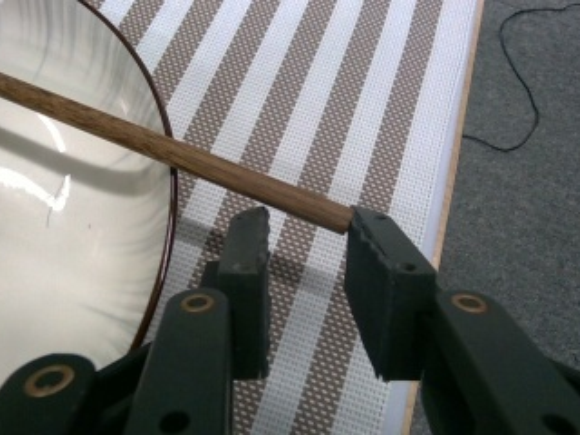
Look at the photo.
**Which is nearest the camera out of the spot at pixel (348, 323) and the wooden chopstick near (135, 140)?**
the wooden chopstick near (135, 140)

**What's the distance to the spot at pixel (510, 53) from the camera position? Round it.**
103 centimetres

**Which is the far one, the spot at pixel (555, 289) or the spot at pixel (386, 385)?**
the spot at pixel (555, 289)

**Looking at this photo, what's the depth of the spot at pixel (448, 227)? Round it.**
86 centimetres

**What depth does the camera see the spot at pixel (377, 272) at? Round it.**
8 centimetres

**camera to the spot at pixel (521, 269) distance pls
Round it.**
84 centimetres

